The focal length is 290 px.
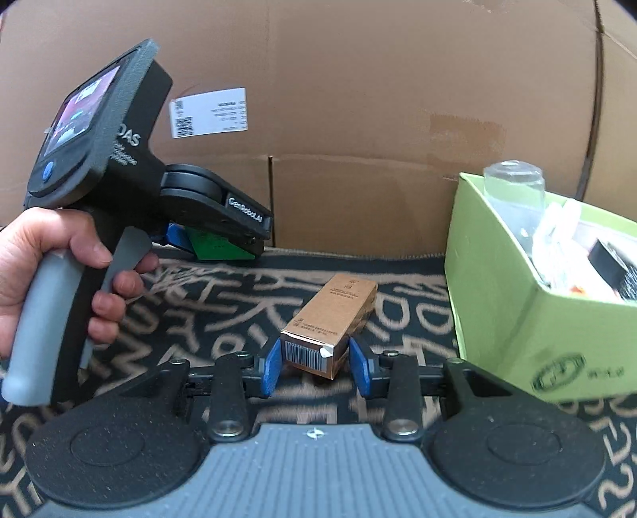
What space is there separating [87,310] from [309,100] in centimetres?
22.8

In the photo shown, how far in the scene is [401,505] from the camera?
0.116ft

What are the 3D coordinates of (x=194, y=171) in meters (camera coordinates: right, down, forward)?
(-0.062, -0.051, 0.141)

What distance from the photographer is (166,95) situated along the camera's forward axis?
0.414 feet

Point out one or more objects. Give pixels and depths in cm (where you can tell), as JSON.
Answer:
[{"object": "clear jar", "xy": [514, 183]}, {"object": "brown carton", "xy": [333, 323], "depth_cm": 14.4}, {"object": "lime-green bin", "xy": [514, 319], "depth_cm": 11.7}]

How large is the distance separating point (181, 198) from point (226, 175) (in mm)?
147

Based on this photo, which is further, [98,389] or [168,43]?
[168,43]

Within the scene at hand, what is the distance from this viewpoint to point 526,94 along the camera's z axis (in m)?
0.191

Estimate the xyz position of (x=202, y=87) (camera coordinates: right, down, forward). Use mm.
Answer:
(-103, -171, 225)

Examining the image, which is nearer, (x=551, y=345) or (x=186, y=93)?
(x=551, y=345)

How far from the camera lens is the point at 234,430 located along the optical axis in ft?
0.184

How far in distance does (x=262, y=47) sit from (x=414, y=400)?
0.898ft

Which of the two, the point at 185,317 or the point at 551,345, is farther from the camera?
the point at 185,317

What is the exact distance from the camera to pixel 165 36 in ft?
0.639

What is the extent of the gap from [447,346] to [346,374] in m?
0.075

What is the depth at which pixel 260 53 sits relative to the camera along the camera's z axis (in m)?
0.206

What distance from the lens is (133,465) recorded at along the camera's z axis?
0.039 metres

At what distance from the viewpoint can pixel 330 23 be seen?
187 millimetres
